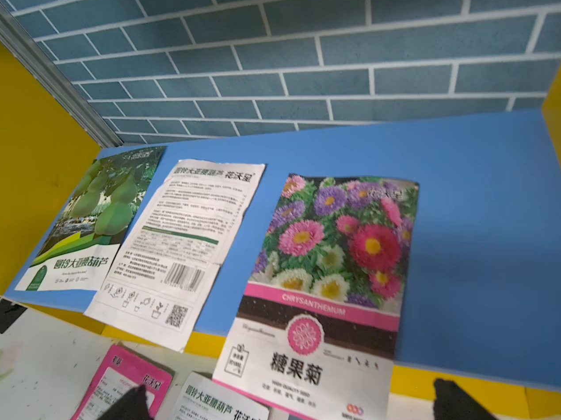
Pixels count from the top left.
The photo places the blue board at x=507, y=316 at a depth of 176 mm.
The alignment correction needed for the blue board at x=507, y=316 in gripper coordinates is 131 mm to the right and 35 mm down.
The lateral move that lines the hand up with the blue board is 131 mm to the right.
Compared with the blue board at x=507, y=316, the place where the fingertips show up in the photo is lower.
